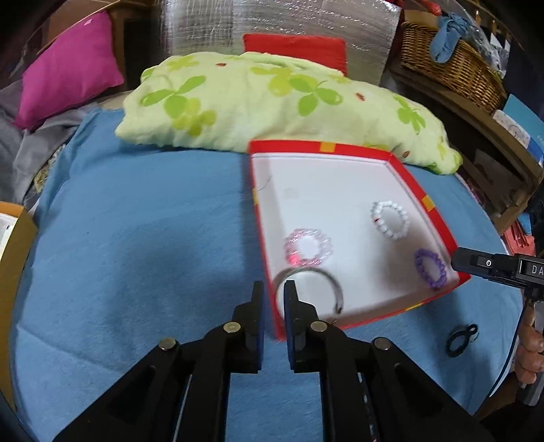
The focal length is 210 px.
From the red-rimmed white tray at (430, 220) to the green leaf-print pillow at (272, 102) it is 30 cm.
The camera sees the spot at (231, 348) at a depth of 7 cm.
Taking the spot at (126, 257) as the reference, the red-rimmed white tray at (430, 220) is farther away by 7 cm.
The extra depth of the spot at (417, 234) over the spot at (350, 345) is 18 cm.
The real-world distance between the spot at (231, 348) and the spot at (126, 257) is approximately 18 cm.
The photo places the green leaf-print pillow at (272, 102) at a depth of 27 cm.
Of the spot at (349, 74) and the spot at (248, 330), the lower depth value goes to the spot at (248, 330).
